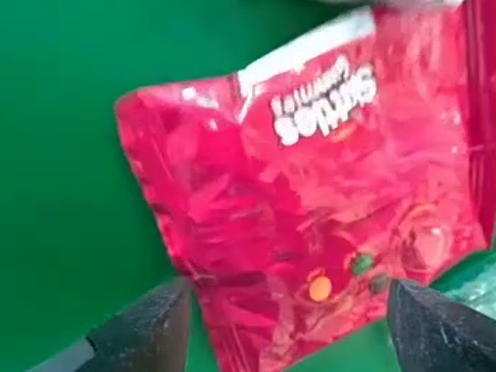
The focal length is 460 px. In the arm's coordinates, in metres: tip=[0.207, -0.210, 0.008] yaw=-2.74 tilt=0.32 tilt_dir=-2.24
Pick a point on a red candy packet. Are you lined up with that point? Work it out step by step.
Red candy packet: at (331, 187)
Where the gripper would land: (294, 296)
Error right in the image ≈ 0.008 m
Error up in the image ≈ 0.027 m
Image right, in the arm's axes = (cos(yaw), sin(yaw)) = (cos(-2.74), sin(-2.74)) = (-0.920, -0.391)
Image up, in the arm's axes = (-sin(yaw), cos(yaw)) = (0.391, -0.920)
Move = error right × image right + error up × image up = 0.008 × (-0.920, -0.391) + 0.027 × (0.391, -0.920) = (0.003, -0.028) m
Target = tip + move = (0.207, -0.210) + (0.003, -0.028) = (0.210, -0.238) m
Distance to move = √(0.003² + (-0.028)²) = 0.028 m
Lined up (within 0.02 m)? 0.028 ≥ 0.02, so no
